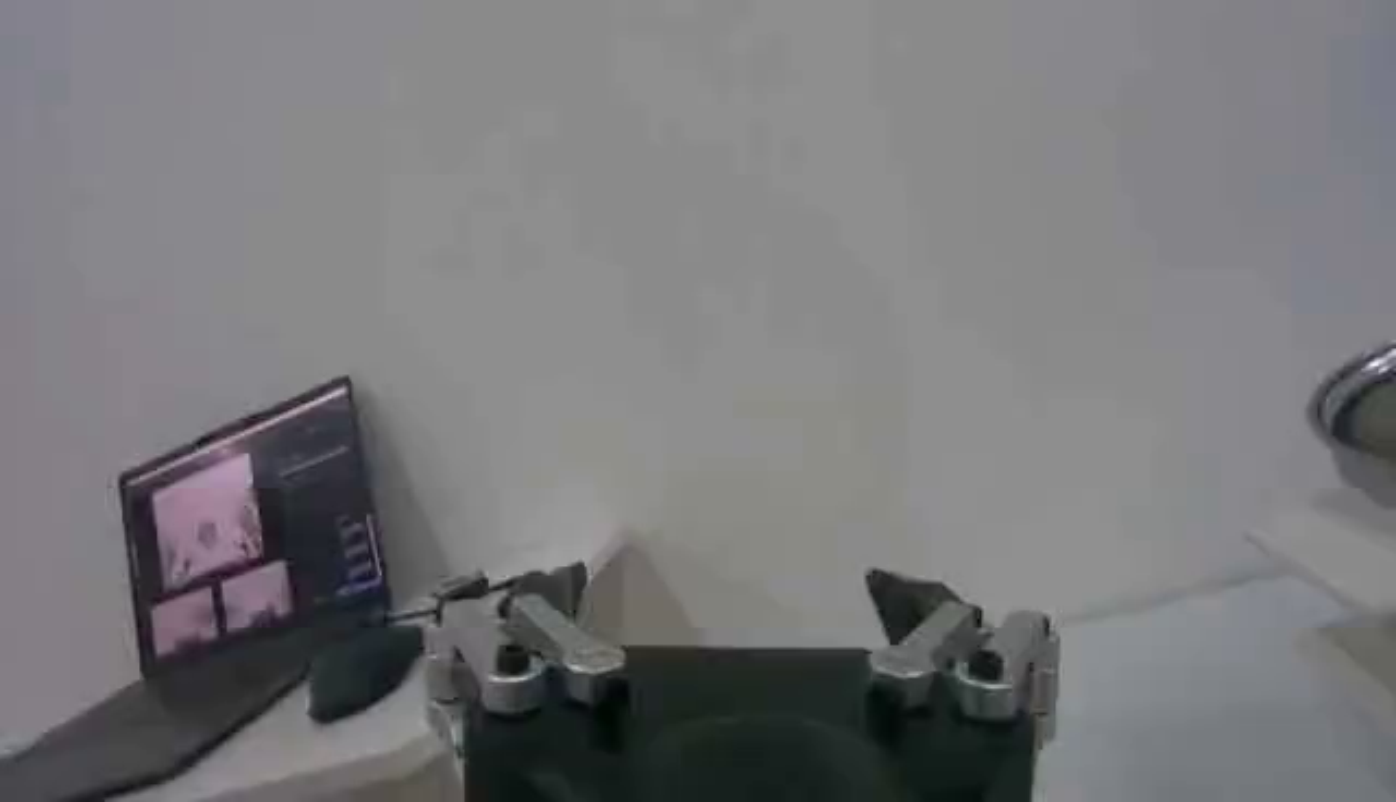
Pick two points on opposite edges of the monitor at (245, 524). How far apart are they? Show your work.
Actual size ≈ 24.4 cm
Edges: (219, 431), (275, 630)
Size in pixels = √((275 − 219)² + (630 − 431)²) = 207 px
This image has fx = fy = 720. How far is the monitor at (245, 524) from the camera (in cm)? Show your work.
Distance = focal length × actual size / size in pixels = 720 × 24.4 / 207 = 84.9 cm
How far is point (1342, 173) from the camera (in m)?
0.53
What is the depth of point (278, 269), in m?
0.81
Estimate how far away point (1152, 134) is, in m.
0.56
